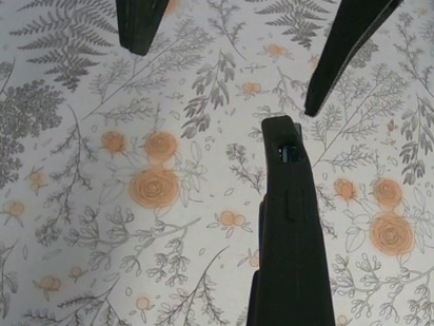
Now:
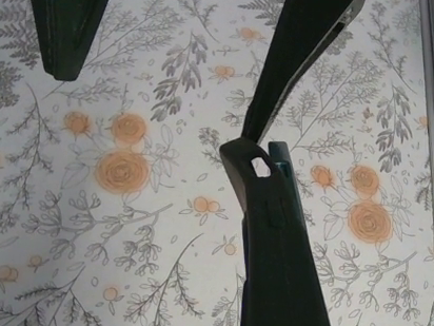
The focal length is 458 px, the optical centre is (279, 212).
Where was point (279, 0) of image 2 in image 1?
[306, 15]
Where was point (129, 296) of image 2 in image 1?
[159, 306]
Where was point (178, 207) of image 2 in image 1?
[206, 221]
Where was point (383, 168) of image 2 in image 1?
[407, 180]
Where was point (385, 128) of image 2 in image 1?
[409, 140]
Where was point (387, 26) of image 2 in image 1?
[413, 37]
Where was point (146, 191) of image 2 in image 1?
[177, 206]
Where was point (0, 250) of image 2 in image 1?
[45, 262]
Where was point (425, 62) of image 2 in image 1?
out of view
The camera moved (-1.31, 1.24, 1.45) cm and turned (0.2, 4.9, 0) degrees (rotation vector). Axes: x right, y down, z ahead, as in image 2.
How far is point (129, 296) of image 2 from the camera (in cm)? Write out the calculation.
Same point in image 1: (159, 306)
Lens distortion: small
Without the rotation = (159, 306) rotated by (-0.2, -4.9, 0) degrees = (116, 310)
Disparity in y = 310 − 296 = 14 px
Pixels from centre = 310 − 212 = 98 px
Depth = (focal length × move down − pixels from centre × move ahead) ÷ disparity = (458 × 1.24 − 98 × 1.45) ÷ 14 = (567.92 − 142.1) ÷ 14 = 425.82 ÷ 14 = 30.4 cm
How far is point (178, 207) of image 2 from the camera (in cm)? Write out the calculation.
Same point in image 1: (206, 221)
Lens distortion: small
Without the rotation = (206, 221) rotated by (-0.2, -4.9, 0) degrees = (165, 223)
Disparity in y = 223 − 207 = 16 px
Pixels from centre = 223 − 212 = 11 px
Depth = (focal length × move down − pixels from centre × move ahead) ÷ disparity = (458 × 1.24 − 11 × 1.45) ÷ 16 = (567.92 − 15.95) ÷ 16 = 551.97 ÷ 16 = 34.5 cm
